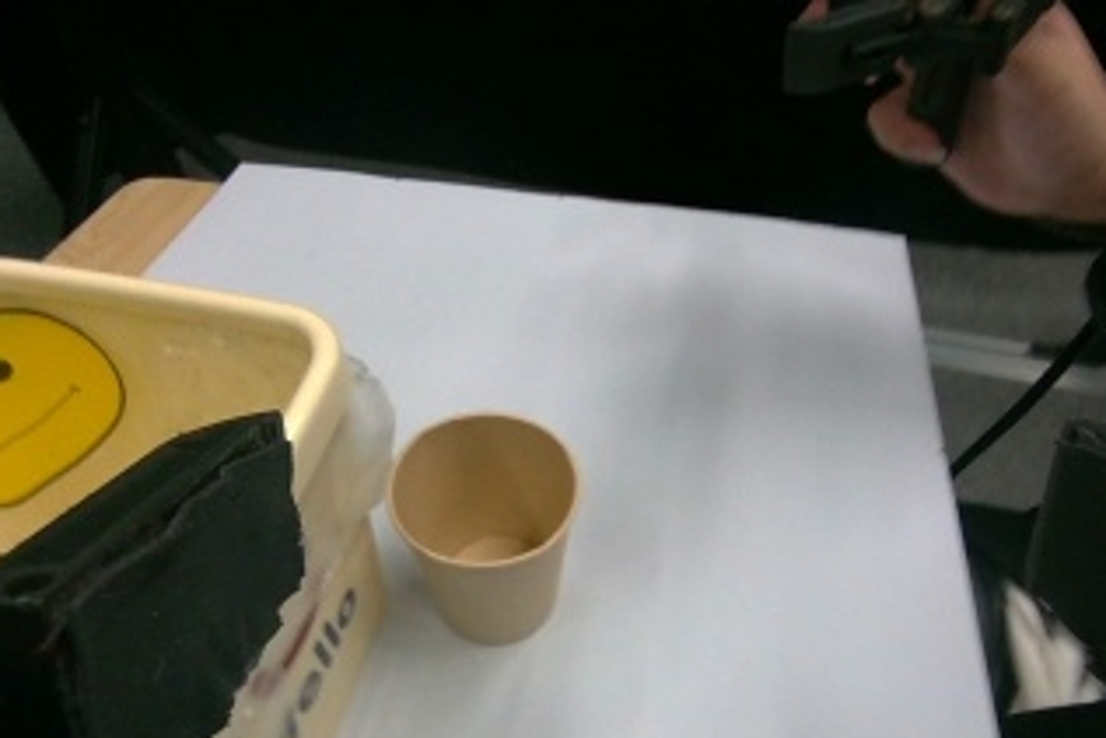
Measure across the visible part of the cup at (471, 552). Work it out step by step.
True span: about 9.2 cm
Edges: (457, 632), (498, 415)
Span in pixels = sqrt((498 - 457)^2 + (632 - 415)^2) = 221 px
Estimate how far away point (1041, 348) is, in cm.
144.3
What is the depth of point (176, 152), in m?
1.524
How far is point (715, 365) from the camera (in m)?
0.459
